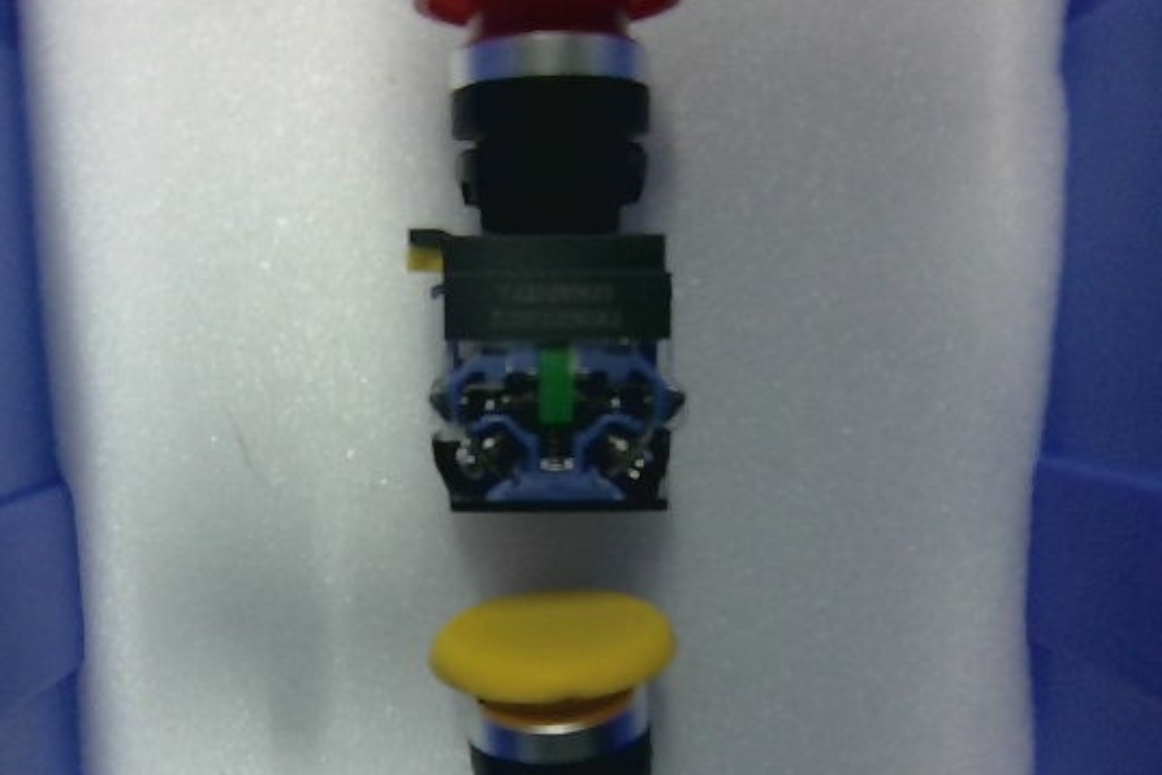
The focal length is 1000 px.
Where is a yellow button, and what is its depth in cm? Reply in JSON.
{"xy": [530, 648], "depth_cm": 15.8}
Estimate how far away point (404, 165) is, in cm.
16.9
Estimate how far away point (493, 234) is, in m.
0.15
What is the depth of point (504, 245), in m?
0.14
